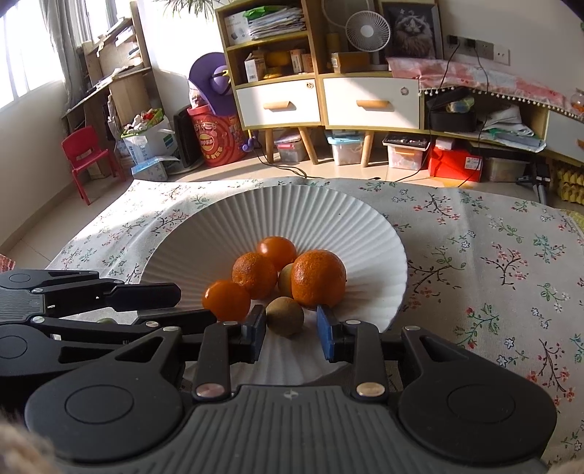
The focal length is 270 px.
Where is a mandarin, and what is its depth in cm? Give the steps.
Pixel: (319, 274)
Opposite edges: (291, 278), (346, 278)
Size in pixels = 346 - 291 = 55 px
Actual size ~ 3.5 cm
Distance = focal length * actual size / size in pixels = 270 * 3.5 / 55 = 17.2 cm
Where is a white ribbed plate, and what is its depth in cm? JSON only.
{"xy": [197, 254], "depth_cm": 23.7}
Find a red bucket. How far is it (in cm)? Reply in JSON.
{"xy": [219, 135], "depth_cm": 124.0}
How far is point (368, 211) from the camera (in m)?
0.225
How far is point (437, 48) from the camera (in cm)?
77.1
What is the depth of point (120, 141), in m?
1.399
